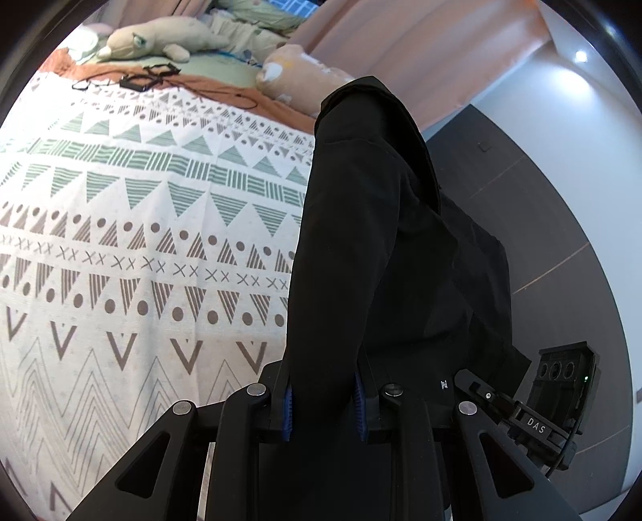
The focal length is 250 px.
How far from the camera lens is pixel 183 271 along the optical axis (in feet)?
0.911

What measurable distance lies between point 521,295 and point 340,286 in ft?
5.005

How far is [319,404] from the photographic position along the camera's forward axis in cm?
8.5

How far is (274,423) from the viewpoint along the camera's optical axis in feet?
0.209

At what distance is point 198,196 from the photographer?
0.351 m

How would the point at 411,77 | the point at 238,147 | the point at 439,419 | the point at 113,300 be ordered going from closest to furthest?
the point at 439,419 → the point at 113,300 → the point at 238,147 → the point at 411,77

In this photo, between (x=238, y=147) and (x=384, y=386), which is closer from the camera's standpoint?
(x=384, y=386)

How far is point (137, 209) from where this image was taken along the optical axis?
0.891 ft

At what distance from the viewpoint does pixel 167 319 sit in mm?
238

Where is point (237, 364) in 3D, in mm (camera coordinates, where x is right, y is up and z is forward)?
(-97, -99, 261)

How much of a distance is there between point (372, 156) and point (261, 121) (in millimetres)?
649

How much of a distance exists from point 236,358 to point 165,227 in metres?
0.204

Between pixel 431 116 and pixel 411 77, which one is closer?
pixel 411 77

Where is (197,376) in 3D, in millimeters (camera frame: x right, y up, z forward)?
(-134, -105, 227)

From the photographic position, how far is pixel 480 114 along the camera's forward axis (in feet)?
4.242

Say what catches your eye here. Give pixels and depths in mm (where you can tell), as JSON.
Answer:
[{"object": "beige plush toy", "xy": [157, 40]}, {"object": "black garment", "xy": [361, 241], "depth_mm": 90}, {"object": "peach pillow", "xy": [297, 76], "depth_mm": 686}, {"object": "white bedspread", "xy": [133, 225], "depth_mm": 259}]

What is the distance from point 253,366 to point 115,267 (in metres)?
0.211

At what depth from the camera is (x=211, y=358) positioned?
0.247m
